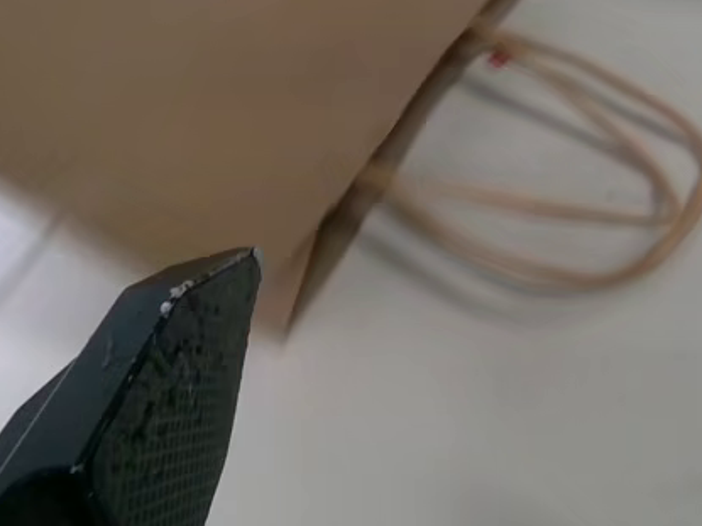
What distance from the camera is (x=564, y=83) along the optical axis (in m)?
0.218

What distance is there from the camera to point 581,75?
0.217 metres

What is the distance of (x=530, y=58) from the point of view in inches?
9.00

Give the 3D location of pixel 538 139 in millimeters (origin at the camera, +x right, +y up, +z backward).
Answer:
(61, 40, -211)

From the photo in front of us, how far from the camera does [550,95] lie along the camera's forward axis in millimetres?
218

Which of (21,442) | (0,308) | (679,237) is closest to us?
(21,442)

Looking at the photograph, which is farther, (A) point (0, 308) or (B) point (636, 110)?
(A) point (0, 308)

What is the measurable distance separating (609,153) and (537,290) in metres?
0.052

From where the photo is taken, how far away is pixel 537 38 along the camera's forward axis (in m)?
0.233

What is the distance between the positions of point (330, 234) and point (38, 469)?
0.167 m

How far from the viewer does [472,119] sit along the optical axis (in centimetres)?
22.5

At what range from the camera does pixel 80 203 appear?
0.616ft

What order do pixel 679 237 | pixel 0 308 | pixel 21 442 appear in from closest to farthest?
pixel 21 442 → pixel 679 237 → pixel 0 308

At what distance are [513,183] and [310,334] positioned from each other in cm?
7.9

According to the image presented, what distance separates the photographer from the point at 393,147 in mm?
231

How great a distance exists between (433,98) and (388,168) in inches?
1.31

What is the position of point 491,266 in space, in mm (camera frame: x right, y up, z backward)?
(42, -1, -195)

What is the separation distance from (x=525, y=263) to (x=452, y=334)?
0.030 m

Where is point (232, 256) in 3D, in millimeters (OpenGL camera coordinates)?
(-16, 1, -97)

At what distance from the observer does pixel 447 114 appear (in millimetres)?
230

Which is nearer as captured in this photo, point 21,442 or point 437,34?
point 21,442

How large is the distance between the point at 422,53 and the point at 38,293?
0.175 m

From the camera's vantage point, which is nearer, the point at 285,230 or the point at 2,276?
the point at 285,230
